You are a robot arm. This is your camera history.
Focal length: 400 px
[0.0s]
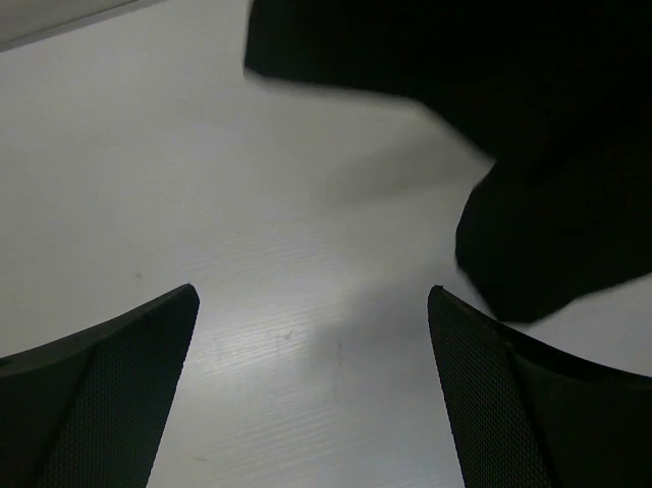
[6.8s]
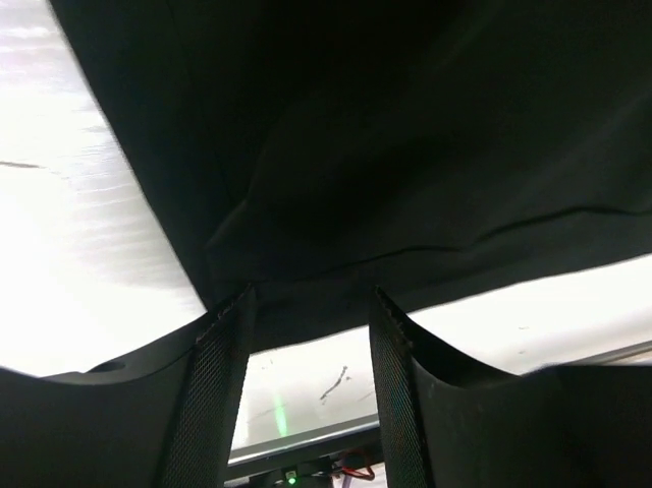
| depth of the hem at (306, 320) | 17.9 cm. |
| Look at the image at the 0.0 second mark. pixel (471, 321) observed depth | 10.8 cm. |
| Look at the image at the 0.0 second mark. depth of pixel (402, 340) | 33.8 cm. |
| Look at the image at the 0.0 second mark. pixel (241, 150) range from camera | 38.2 cm. |
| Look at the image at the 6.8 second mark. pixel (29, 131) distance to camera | 9.2 cm. |
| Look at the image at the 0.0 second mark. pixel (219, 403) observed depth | 34.1 cm. |
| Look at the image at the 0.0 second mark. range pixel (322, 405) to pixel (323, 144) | 23.2 cm. |
